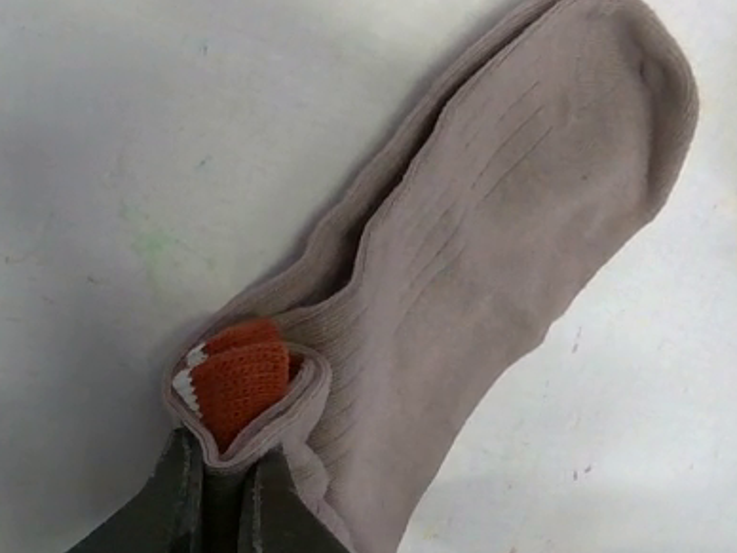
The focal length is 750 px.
Can you tell how far the red-striped cuff is from the camera? Report lengths in meters. Round it.
0.14

